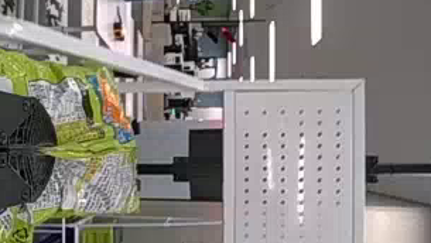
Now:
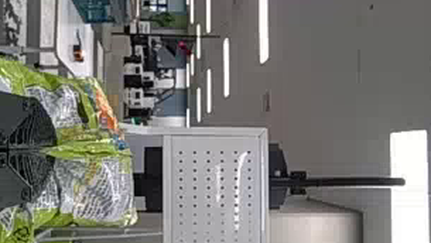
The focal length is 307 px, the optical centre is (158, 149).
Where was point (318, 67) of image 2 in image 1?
[383, 43]
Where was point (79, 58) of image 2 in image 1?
[120, 37]
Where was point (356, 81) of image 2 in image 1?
out of view
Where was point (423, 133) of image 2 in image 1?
out of view
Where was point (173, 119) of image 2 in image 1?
[212, 110]
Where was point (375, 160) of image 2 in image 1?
out of view
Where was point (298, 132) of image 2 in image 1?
hidden
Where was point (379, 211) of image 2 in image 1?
out of view
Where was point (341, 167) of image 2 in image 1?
[412, 155]
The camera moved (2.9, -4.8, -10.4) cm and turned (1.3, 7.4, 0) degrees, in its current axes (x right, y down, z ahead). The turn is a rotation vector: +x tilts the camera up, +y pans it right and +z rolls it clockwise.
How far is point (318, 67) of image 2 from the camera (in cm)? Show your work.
In image 1: (383, 43)
Lens distortion: small
Corrected for the turn = (383, 43) rotated by (-1.3, -7.4, 0) degrees = (326, 59)
Disparity in x = 326 - 318 = 8 px, too small to triangulate
Depth by eye ≈ 288.3 cm
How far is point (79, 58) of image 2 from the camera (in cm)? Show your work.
In image 1: (120, 37)
Lens distortion: small
Corrected for the turn = (120, 37) rotated by (-1.3, -7.4, 0) degrees = (79, 42)
Disparity in y = 42 - 58 = -16 px
Pixels from centre = 42 - 149 = -107 px
Depth = (focal length × move down - pixels from centre × move ahead) / disparity = (307 × (-4.8) - (-107) × (-10.4)) / (-16) = (-1473.6 - 1112.8) / (-16) = -2586.4 / (-16) = 161.7 cm
